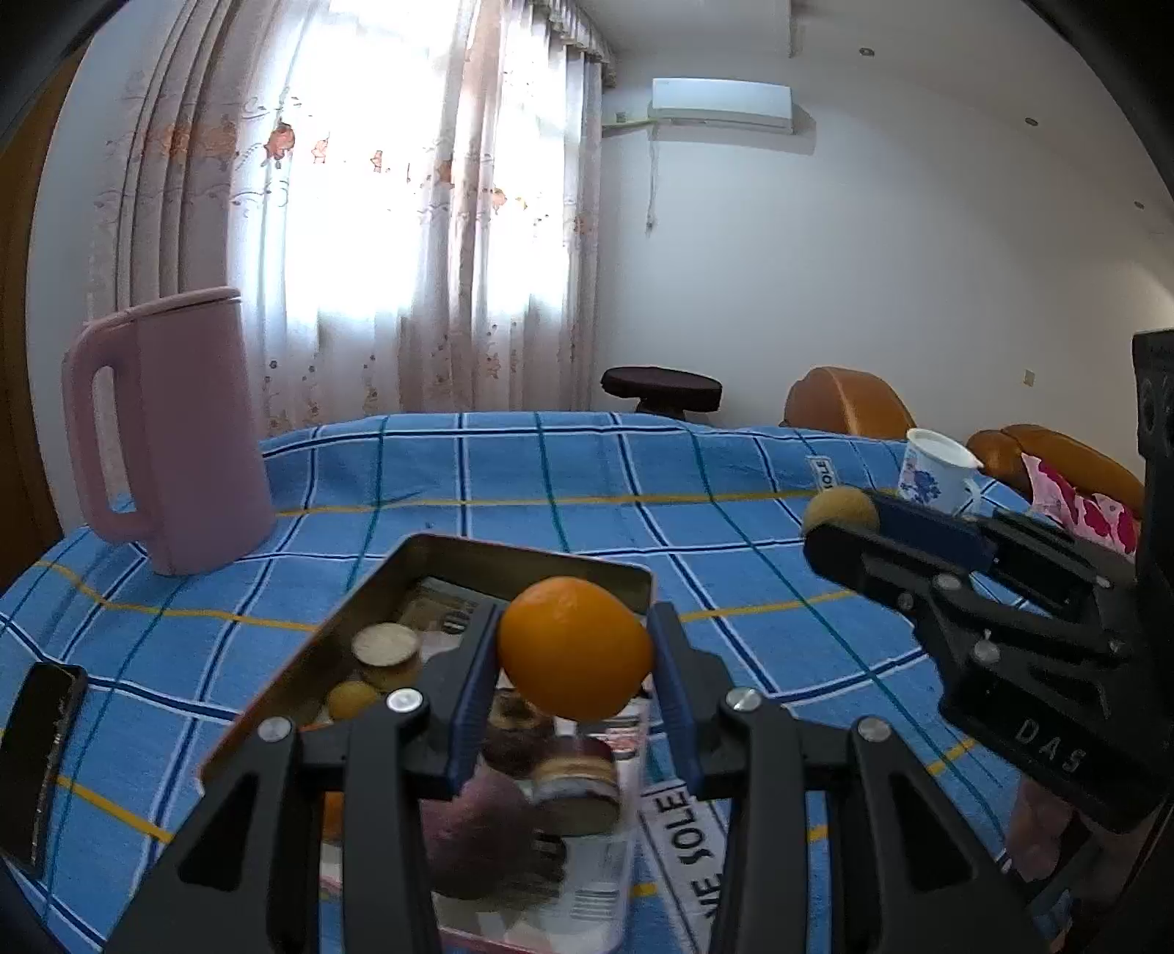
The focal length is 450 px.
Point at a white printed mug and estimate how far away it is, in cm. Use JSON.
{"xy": [939, 472], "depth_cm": 36.5}
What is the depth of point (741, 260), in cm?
211.8
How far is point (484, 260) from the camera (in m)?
1.435
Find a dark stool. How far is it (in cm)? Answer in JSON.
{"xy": [666, 392], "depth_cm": 203.4}
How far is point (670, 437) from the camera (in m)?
0.441
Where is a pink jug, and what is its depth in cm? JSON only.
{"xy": [197, 478], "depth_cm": 25.0}
